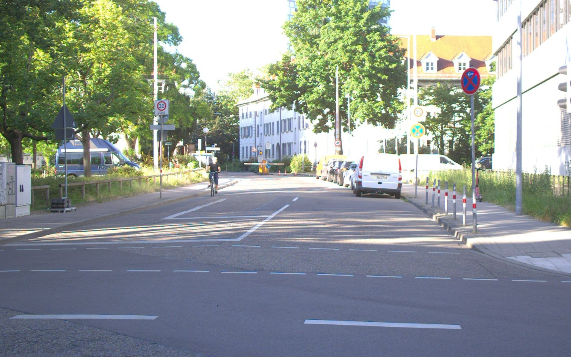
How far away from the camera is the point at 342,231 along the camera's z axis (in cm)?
2279

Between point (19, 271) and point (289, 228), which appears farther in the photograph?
point (289, 228)

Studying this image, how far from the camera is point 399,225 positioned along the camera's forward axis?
2538 cm

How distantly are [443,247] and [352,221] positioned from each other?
6.61m

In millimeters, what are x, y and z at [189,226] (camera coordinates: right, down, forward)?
(-2263, 1233, 24534)

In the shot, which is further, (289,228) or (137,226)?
(137,226)

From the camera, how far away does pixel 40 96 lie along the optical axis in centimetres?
3660

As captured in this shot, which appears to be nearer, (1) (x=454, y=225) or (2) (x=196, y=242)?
(2) (x=196, y=242)

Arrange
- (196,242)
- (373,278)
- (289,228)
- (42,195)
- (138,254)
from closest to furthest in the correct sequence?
(373,278)
(138,254)
(196,242)
(289,228)
(42,195)

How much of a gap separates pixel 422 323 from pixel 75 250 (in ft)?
32.7

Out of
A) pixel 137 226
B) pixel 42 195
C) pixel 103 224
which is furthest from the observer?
pixel 42 195

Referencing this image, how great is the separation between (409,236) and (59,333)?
13187 millimetres

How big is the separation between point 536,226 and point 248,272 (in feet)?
35.8

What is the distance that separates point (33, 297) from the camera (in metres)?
11.8

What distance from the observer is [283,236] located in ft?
67.9

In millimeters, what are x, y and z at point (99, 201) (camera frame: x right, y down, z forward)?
(-6384, 928, 35307)

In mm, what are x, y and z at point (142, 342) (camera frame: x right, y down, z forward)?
(-1205, 1423, 8696)

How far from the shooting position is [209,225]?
24.5 meters

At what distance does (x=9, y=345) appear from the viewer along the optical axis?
8.67 metres

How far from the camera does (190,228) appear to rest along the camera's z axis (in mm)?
23508

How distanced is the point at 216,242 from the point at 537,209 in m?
11.5

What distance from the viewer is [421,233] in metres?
22.5

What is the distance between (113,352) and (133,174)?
40.7 meters
